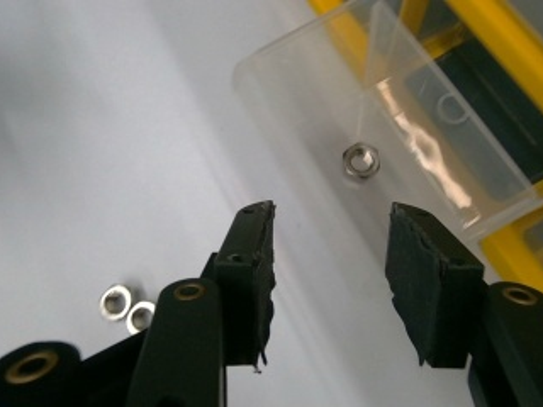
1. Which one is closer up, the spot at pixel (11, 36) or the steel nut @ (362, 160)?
the steel nut @ (362, 160)
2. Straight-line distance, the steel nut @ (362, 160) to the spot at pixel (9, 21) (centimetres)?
33 centimetres
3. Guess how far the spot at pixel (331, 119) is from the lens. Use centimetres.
26 centimetres
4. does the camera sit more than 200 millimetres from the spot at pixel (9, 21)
yes
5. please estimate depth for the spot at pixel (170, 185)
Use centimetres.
27 centimetres
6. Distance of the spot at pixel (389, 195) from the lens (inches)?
10 inches
